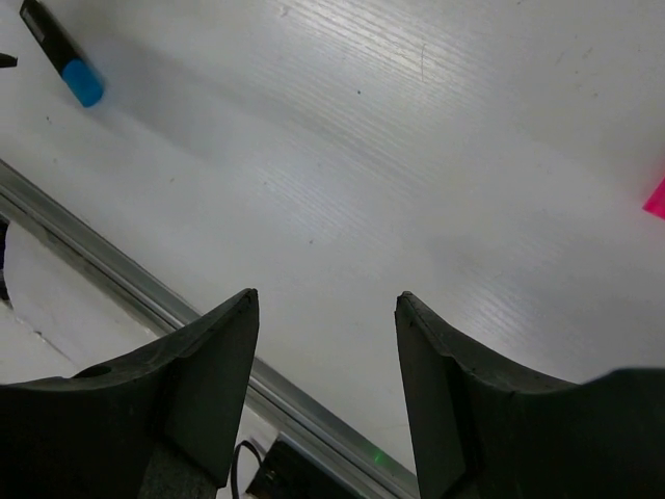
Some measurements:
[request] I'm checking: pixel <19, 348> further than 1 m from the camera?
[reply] No
